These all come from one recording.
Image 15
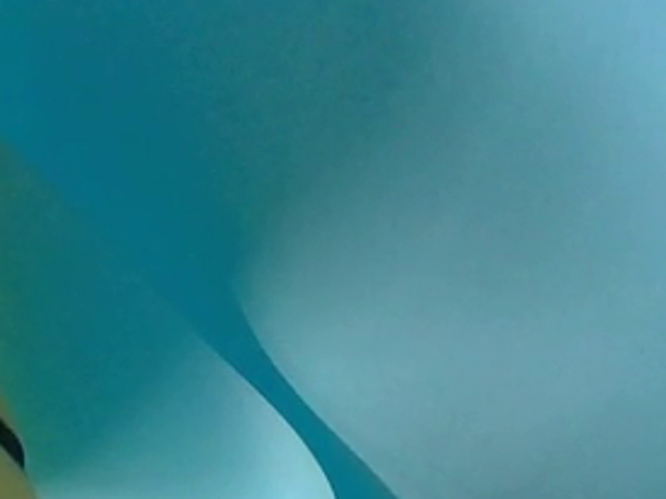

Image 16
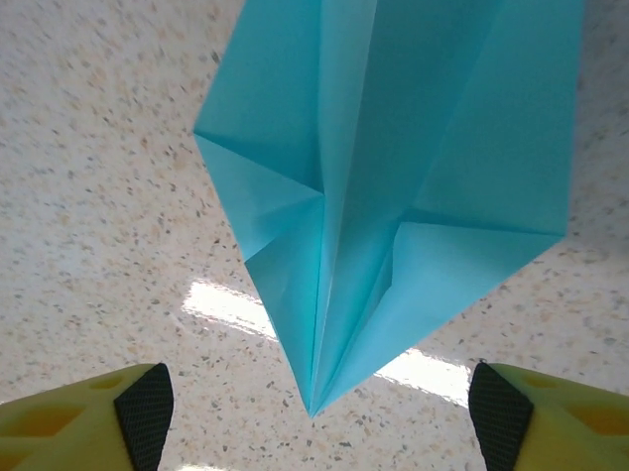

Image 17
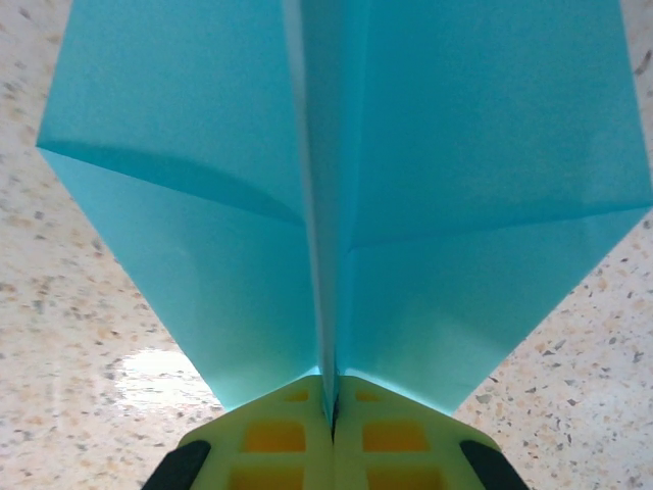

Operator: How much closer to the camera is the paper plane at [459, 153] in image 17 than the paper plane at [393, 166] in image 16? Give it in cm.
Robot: 3.6 centimetres.
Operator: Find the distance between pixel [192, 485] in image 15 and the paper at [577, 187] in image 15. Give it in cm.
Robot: About 4.8 centimetres.
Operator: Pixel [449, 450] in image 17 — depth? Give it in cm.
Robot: About 6.0 centimetres.
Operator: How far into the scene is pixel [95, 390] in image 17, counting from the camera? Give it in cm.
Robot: About 12.3 centimetres.
